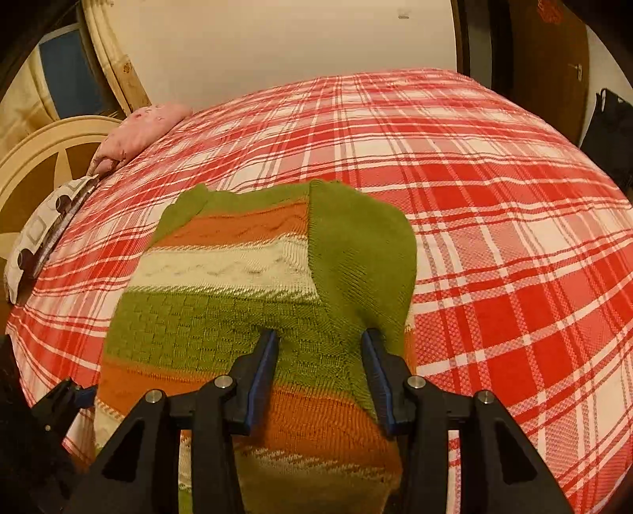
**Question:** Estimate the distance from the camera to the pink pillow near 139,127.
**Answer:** approx. 74.5 centimeters

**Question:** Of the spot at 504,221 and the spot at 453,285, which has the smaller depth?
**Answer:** the spot at 453,285

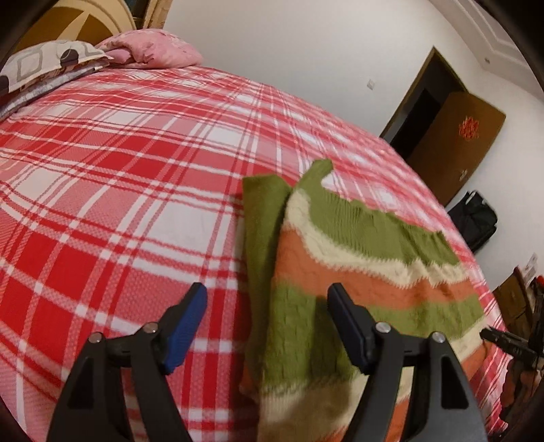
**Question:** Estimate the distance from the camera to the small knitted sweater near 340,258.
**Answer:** approx. 16.8 centimeters

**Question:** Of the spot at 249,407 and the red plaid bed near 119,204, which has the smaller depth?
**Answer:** the spot at 249,407

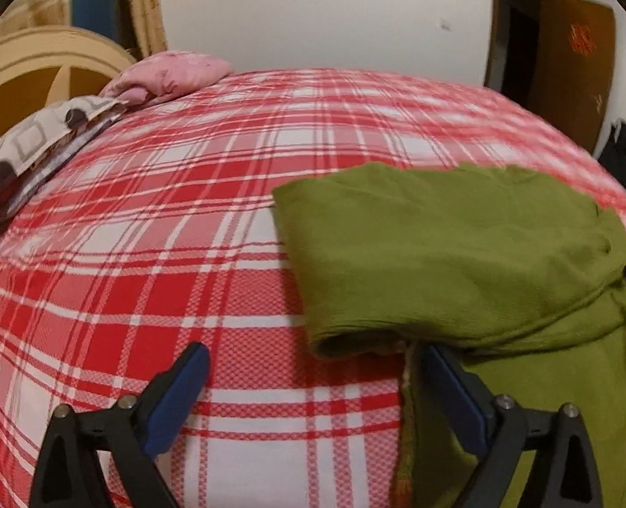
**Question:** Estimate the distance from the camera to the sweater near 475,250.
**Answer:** approx. 13.9 centimeters

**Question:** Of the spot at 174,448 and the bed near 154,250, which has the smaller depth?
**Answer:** the spot at 174,448

